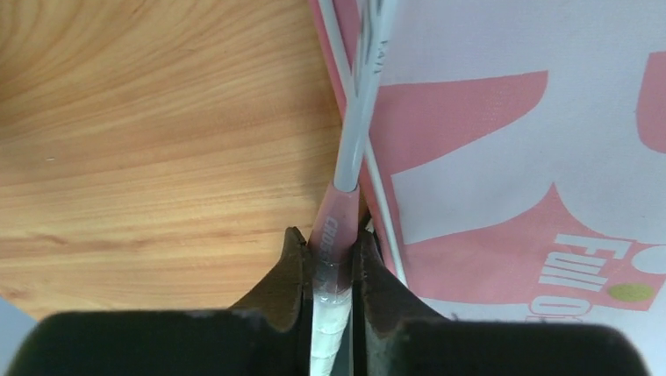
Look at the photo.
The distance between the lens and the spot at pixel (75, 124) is 158 mm.
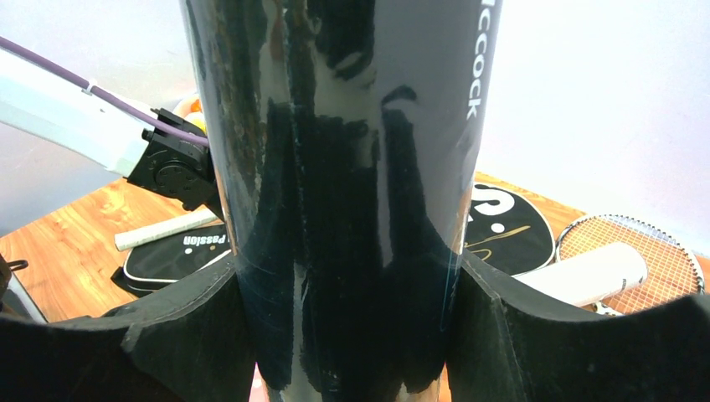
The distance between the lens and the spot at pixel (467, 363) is 95 mm.
